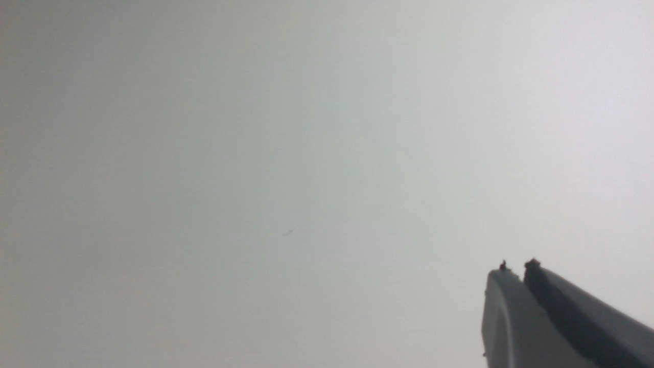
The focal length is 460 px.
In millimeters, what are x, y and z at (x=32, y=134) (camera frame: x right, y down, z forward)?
(-241, -46, 369)

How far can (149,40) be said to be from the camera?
38.2 centimetres

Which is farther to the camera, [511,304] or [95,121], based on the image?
[95,121]

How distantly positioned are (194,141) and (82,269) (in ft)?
0.431

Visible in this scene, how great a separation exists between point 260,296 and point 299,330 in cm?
4.2

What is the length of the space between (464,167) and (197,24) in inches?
9.96

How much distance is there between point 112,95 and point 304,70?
6.14 inches

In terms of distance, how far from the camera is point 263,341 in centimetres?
36.8

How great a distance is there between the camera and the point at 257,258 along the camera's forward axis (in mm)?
373

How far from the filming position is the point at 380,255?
14.96 inches

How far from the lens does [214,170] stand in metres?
0.376

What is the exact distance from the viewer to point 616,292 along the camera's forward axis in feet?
1.285

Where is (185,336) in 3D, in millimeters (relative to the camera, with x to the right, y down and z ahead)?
(-118, 113, 364)

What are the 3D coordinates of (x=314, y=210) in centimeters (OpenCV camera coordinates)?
(-1.8, 1.4, 37.9)

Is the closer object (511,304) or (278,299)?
(511,304)

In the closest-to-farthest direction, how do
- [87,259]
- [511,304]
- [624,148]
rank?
[511,304], [87,259], [624,148]

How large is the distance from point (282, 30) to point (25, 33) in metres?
0.207

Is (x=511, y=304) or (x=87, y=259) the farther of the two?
(x=87, y=259)

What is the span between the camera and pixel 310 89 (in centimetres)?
38.8

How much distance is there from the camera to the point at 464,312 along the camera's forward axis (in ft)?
1.253

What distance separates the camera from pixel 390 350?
0.375 metres

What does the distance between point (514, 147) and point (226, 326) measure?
28.0cm

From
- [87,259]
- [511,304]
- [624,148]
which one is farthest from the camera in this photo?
[624,148]
